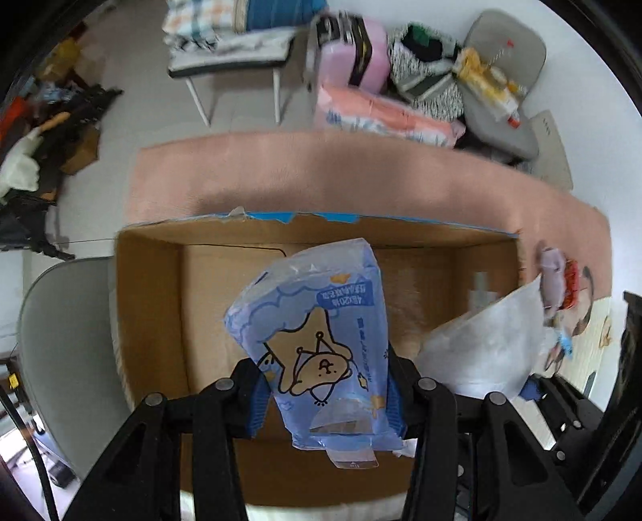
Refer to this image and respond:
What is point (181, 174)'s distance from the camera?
24.4cm

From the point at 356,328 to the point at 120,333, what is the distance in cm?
18.0

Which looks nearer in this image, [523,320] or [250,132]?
[523,320]

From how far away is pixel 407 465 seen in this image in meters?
0.20

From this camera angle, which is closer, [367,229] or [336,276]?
[336,276]

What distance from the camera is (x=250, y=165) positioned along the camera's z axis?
0.25 m

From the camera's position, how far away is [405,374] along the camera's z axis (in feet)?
0.27

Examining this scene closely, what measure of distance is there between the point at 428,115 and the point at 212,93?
1.03 metres

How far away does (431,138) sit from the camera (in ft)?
2.28

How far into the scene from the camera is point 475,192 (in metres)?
0.29

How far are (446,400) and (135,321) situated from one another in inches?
8.55

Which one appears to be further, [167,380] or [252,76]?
[252,76]

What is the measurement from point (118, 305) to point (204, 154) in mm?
201

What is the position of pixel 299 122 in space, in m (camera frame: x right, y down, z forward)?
(-0.108, -0.684, 0.966)

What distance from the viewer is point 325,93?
611 millimetres

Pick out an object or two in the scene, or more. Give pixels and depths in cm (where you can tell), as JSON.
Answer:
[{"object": "grey chair", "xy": [60, 361]}, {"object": "open cardboard box", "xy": [149, 321], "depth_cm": 17.8}]

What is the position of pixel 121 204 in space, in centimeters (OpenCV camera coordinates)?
(-100.4, -33.7, 88.2)

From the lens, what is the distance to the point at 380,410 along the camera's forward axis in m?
0.09
